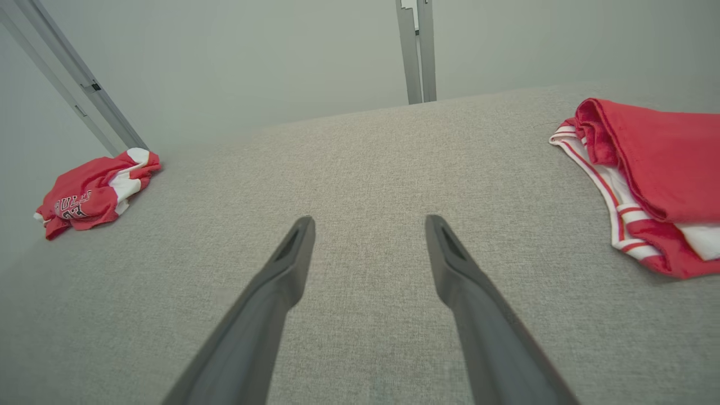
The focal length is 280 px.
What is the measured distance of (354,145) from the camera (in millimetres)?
369

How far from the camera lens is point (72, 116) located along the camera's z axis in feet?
2.568

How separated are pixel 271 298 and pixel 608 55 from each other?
859 mm

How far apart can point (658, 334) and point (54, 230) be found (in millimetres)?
674

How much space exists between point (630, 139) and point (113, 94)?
1.280 meters

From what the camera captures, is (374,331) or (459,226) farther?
(459,226)

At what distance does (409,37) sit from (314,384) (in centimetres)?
71.3

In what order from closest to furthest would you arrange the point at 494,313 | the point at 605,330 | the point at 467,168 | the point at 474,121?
the point at 494,313 → the point at 605,330 → the point at 467,168 → the point at 474,121

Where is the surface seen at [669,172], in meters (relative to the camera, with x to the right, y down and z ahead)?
(0.230, -0.021, 0.194)

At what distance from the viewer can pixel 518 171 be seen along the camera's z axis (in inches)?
10.30

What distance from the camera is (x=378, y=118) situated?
0.431 m

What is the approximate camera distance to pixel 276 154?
15.98 inches

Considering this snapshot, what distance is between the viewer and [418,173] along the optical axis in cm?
29.2

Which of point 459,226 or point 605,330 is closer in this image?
point 605,330

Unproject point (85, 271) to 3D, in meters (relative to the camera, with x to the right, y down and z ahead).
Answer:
(-0.322, 0.083, 0.314)

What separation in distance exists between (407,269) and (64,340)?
340 millimetres

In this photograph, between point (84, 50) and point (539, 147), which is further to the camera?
point (84, 50)

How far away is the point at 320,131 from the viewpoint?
44.1 centimetres

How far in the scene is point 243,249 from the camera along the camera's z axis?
271mm

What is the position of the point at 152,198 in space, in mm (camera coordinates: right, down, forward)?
(-301, -4, 399)

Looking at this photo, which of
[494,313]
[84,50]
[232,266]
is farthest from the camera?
[84,50]

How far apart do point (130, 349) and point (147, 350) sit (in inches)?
0.80

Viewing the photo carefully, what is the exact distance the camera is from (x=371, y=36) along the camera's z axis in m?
0.667
